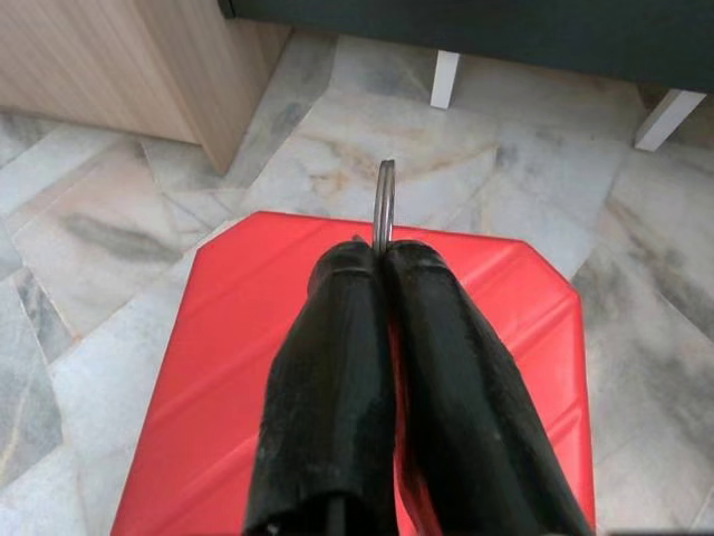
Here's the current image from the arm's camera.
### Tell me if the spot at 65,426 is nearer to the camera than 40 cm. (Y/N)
N.

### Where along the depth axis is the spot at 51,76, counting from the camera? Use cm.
Roughly 71.7 cm.

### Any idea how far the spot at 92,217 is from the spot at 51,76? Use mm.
The distance is about 244 mm.

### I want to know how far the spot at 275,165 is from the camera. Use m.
It's 0.869 m away.

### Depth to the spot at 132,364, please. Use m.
Around 0.723 m.

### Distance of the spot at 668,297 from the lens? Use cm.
Approximately 74.0 cm.

